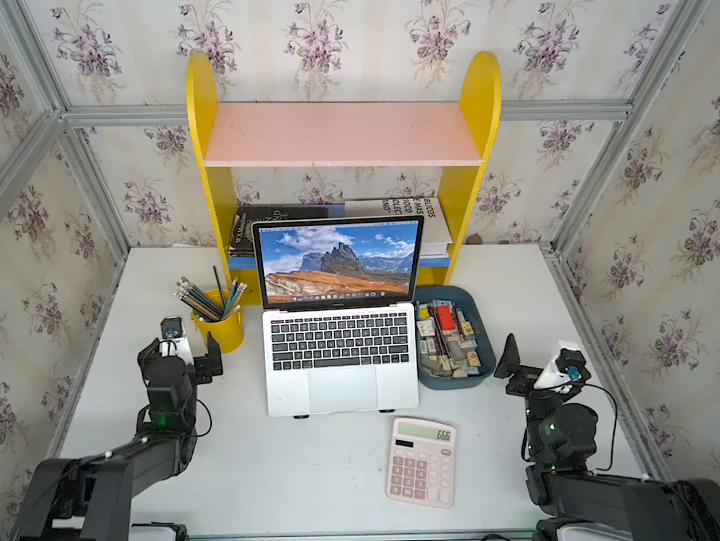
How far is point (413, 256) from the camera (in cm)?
85.0
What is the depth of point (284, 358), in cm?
91.3
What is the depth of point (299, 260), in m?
0.834
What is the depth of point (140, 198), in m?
1.157
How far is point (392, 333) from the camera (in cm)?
92.6
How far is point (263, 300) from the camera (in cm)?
89.4
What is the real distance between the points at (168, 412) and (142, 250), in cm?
67.8
